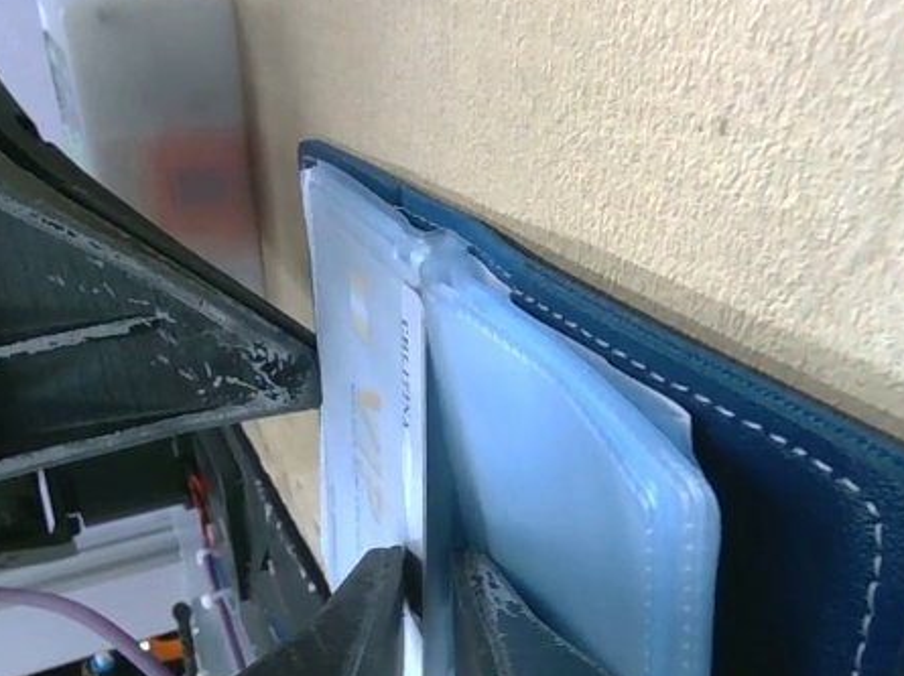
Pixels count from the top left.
Aligning the TCP with the card holder at (x=835, y=500) requires a shift to the right.
